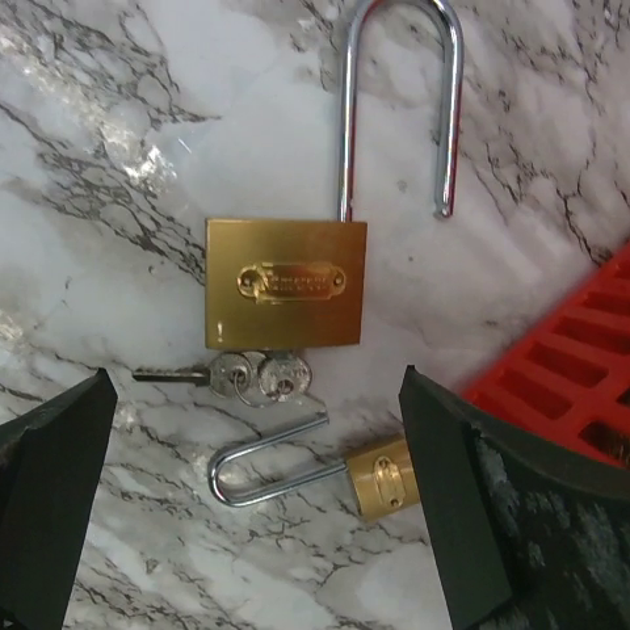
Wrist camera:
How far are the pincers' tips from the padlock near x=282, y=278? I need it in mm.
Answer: 44 mm
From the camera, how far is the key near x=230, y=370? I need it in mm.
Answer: 193 mm
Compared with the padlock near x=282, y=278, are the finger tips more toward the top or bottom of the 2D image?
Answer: bottom
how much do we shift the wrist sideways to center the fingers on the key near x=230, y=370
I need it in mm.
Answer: left 11 mm
